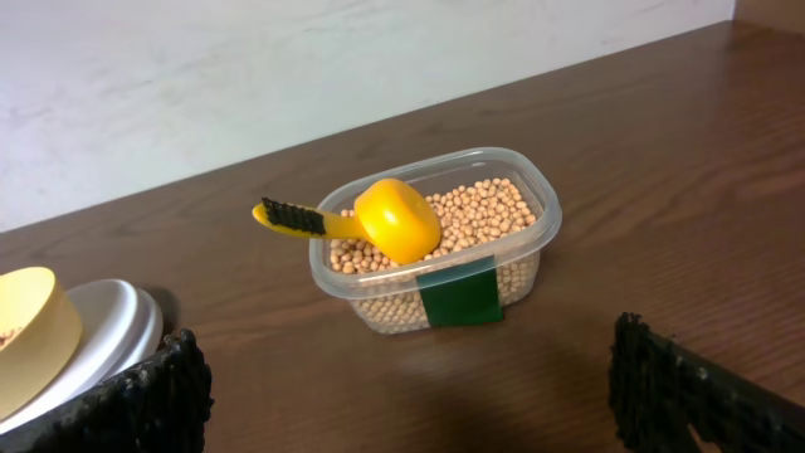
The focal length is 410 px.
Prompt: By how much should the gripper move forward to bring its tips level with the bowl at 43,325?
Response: 13.7cm from the fingertips.

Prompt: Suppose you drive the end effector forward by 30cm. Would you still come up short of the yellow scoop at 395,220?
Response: nope

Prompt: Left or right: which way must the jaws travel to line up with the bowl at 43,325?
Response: Confirmed: left.

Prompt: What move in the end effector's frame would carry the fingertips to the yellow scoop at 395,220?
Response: Go 0.3cm to the left, 3.5cm down and 16.6cm forward.

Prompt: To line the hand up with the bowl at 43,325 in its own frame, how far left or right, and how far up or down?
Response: In the end effector's frame, pointing the fingers straight at the bowl at 43,325 calls for a shift of 23.0cm to the left and 9.6cm down.

